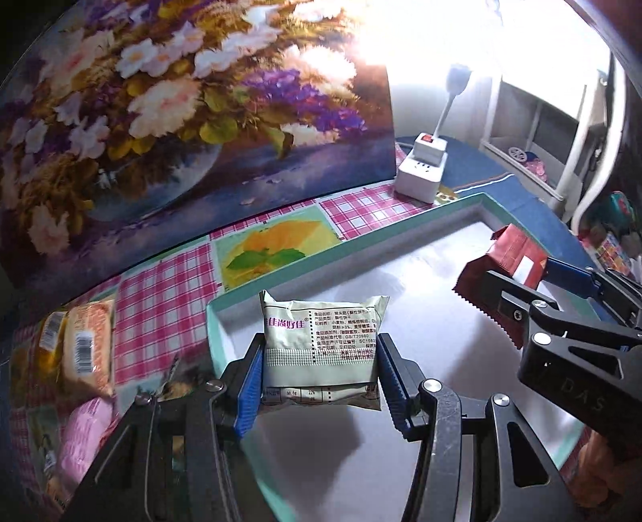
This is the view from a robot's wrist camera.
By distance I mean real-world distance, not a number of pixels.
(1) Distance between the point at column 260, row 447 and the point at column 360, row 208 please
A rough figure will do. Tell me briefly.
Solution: Straight line: 0.24 m.
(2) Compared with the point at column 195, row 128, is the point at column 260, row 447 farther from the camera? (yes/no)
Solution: No.
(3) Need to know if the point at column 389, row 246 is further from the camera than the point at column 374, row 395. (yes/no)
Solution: Yes.
